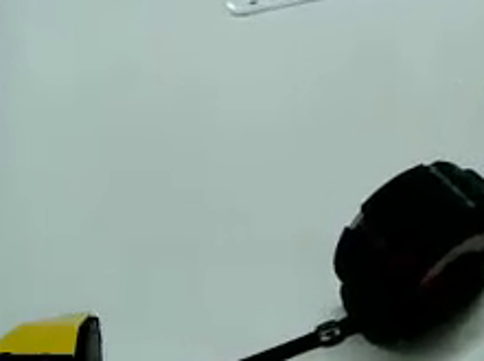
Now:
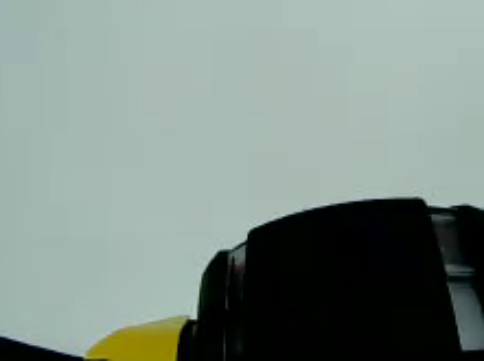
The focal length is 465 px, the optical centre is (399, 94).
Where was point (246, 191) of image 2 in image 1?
[296, 228]
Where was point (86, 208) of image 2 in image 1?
[196, 284]
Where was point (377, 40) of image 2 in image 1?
[316, 102]
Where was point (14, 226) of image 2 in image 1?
[146, 322]
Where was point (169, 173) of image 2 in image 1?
[239, 238]
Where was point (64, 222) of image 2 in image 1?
[185, 300]
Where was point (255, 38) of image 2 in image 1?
[232, 128]
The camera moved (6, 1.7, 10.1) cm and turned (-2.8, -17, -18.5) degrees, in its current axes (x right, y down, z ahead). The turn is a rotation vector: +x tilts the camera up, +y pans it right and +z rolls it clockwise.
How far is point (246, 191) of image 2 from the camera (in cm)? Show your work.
In image 1: (296, 228)
Lens distortion: too large to triangulate
Depth ≈ 18.0 cm
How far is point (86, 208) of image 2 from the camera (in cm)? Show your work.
In image 1: (196, 284)
Lens distortion: too large to triangulate
Depth ≈ 15.5 cm
